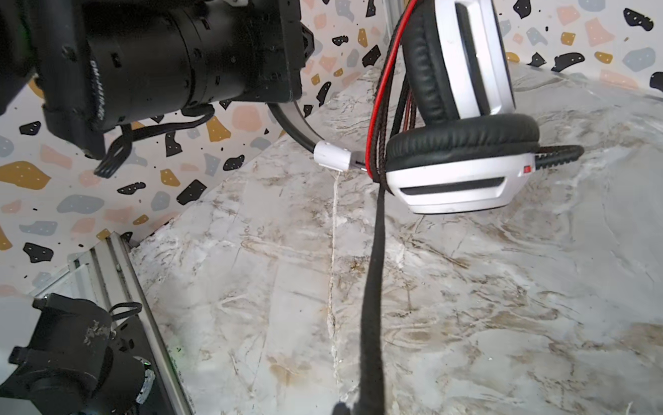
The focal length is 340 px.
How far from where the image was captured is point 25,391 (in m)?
0.311

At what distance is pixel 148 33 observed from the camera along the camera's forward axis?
0.171m

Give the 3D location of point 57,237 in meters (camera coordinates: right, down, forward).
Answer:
(-0.457, 0.049, 0.596)

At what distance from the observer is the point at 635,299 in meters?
0.313

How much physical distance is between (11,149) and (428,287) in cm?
60.9

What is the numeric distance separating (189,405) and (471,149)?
39.8 cm

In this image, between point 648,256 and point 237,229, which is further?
point 237,229

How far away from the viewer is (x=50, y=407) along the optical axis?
329 millimetres

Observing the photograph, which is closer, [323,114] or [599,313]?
[599,313]

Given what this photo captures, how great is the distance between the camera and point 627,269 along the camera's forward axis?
0.332m

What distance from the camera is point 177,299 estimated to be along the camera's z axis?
1.627ft

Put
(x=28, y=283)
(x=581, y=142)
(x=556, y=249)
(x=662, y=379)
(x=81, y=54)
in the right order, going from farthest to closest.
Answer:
1. (x=28, y=283)
2. (x=581, y=142)
3. (x=556, y=249)
4. (x=662, y=379)
5. (x=81, y=54)

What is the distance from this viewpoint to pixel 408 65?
20.2 centimetres

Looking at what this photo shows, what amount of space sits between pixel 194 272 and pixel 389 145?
0.409 meters

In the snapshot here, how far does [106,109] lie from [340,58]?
0.679 metres

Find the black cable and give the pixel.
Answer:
[372,293]

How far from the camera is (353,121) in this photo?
2.104 feet

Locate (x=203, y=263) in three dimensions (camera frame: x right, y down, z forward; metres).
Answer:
(-0.193, 0.080, 0.524)
